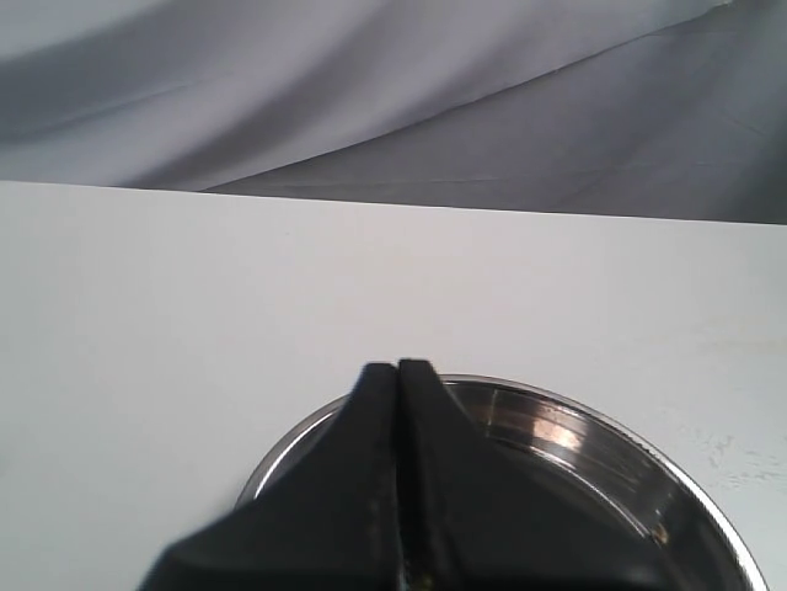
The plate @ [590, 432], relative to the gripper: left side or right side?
right
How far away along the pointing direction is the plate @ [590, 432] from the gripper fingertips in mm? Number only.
170
